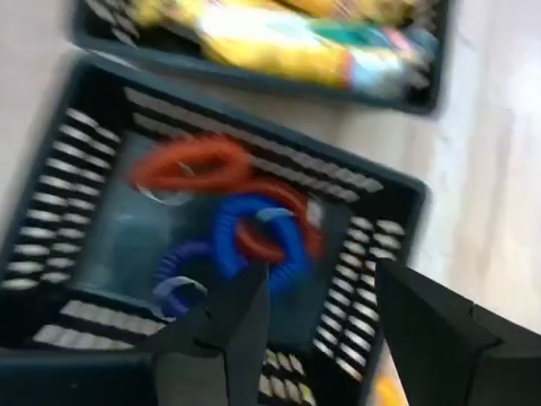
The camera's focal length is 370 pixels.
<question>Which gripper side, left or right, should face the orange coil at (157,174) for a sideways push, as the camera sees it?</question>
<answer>left</answer>
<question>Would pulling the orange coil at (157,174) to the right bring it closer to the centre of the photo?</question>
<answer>yes</answer>
